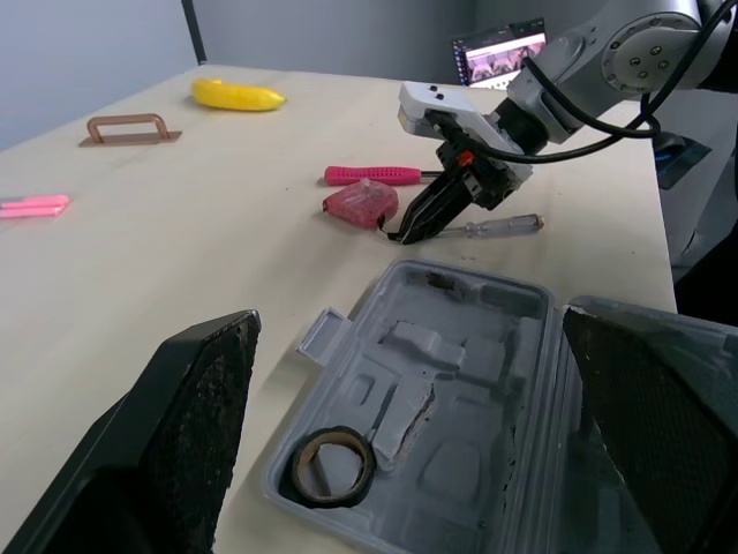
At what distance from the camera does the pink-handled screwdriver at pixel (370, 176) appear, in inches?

I'd estimate 18.4 in.

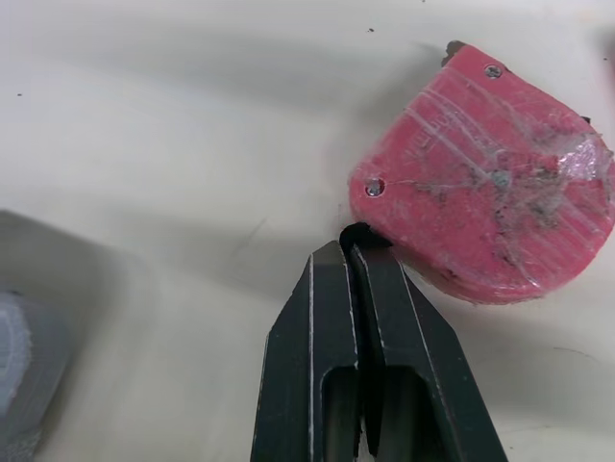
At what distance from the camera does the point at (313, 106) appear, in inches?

I'd estimate 4.6 in.

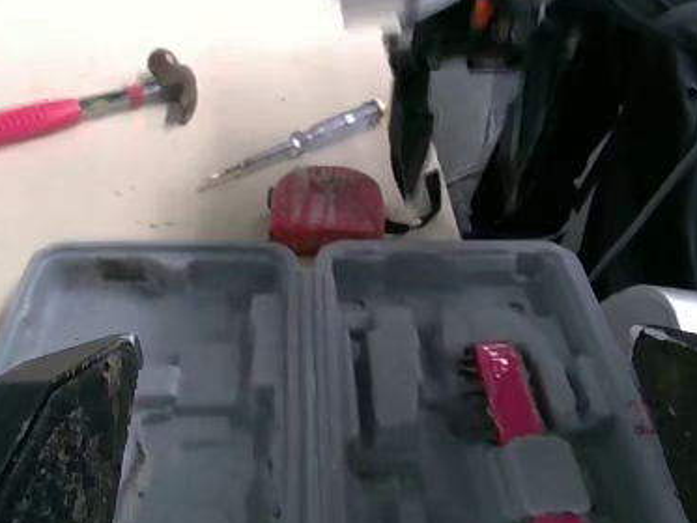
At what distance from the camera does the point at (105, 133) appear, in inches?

I'd estimate 17.0 in.

